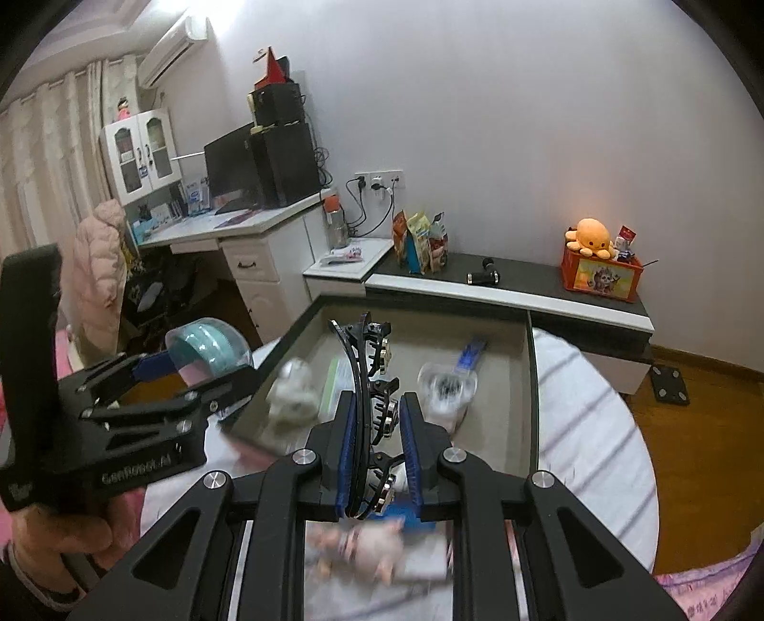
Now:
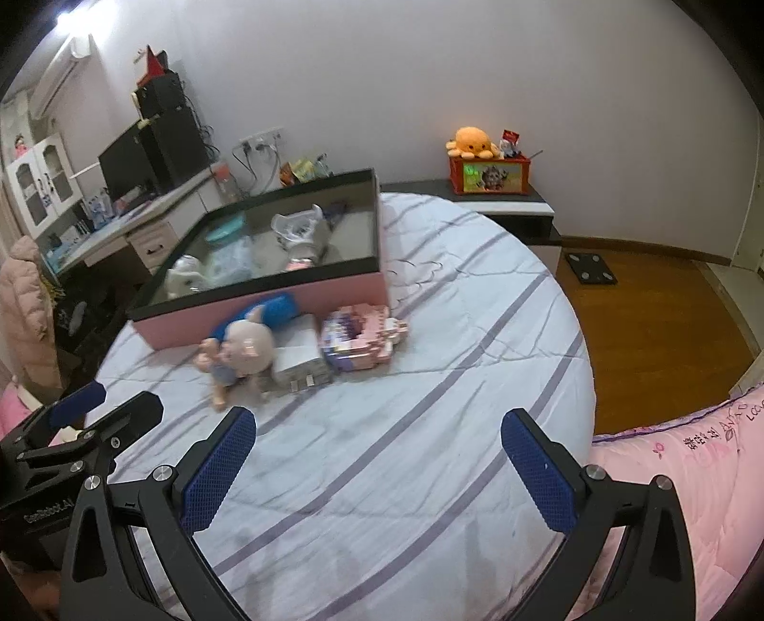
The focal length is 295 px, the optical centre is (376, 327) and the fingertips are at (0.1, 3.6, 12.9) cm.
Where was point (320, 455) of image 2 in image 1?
out of view
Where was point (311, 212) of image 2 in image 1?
[463, 370]
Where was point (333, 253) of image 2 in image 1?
[472, 421]
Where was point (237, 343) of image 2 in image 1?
[368, 554]
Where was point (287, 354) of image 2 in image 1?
[413, 557]
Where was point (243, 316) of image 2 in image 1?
[379, 519]
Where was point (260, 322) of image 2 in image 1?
[396, 533]
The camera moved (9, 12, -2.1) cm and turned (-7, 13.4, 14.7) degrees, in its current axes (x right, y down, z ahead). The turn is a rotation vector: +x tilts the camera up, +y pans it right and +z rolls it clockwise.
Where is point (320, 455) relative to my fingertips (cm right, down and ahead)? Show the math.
Match in image 1: out of view, so can't triangulate
Estimated depth ~ 17.0 cm
Right of the camera ~ -3.5 cm
Down from the camera ~ 8.0 cm
From the fingertips = (right, down, depth) - fingertips = (-3.5, 8.0, 17.0) - (0.1, 3.6, 12.9) = (-3.6, 4.4, 4.1) cm
Would the fingertips close on that exact spot? no
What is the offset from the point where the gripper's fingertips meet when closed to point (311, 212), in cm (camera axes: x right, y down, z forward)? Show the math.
Match in image 1: (463, 370)
Lens distortion: too large to triangulate
Estimated depth ~ 29.4 cm
Right of the camera ~ -6.9 cm
Down from the camera ~ -12.3 cm
From the fingertips = (right, down, depth) - fingertips = (-6.9, -12.3, 29.4) - (0.1, 3.6, 12.9) = (-7.0, -15.9, 16.5) cm
Would the fingertips close on that exact spot? no
